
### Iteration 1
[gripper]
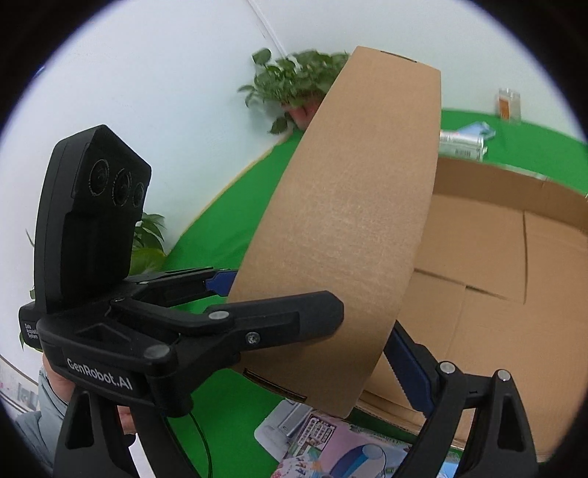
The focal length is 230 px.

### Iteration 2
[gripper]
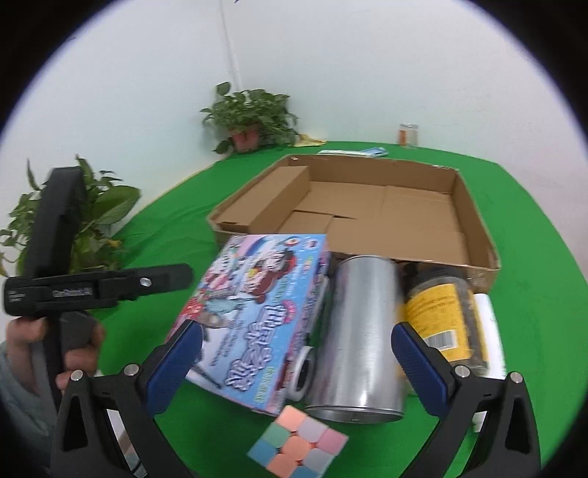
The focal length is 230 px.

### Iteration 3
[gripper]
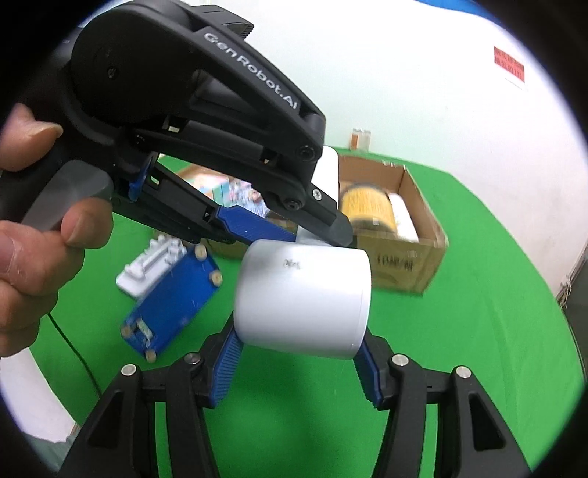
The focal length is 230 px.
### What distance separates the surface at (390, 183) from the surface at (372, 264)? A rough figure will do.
In the real scene, the surface at (390, 183) and the surface at (372, 264) are separated by 0.35 m, point to point.

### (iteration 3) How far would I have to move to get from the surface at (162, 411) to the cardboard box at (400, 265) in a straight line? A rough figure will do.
The real-world distance between the surface at (162, 411) and the cardboard box at (400, 265) is approximately 0.27 m.

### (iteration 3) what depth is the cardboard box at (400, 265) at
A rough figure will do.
The cardboard box at (400, 265) is at a depth of 0.22 m.

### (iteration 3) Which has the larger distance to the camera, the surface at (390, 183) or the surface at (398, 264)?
Between the surface at (398, 264) and the surface at (390, 183), the one that lies farther from the camera is the surface at (390, 183).

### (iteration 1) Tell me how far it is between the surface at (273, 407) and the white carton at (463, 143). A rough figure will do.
The actual distance between the surface at (273, 407) and the white carton at (463, 143) is close to 0.60 m.

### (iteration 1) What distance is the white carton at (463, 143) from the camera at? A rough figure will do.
The camera sees the white carton at (463, 143) at a depth of 0.35 m.

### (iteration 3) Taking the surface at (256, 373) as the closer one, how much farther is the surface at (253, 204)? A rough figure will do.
The surface at (253, 204) sits deeper in the scene than the surface at (256, 373), by 0.15 m.

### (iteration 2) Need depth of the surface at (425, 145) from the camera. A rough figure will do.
The camera's distance to the surface at (425, 145) comes out to 0.84 m.

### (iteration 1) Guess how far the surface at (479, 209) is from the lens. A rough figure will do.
The image puts the surface at (479, 209) at a depth of 0.27 m.

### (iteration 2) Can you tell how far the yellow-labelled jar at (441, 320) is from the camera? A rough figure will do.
The camera sees the yellow-labelled jar at (441, 320) at a depth of 0.15 m.

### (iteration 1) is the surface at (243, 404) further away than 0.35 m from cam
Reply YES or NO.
NO.

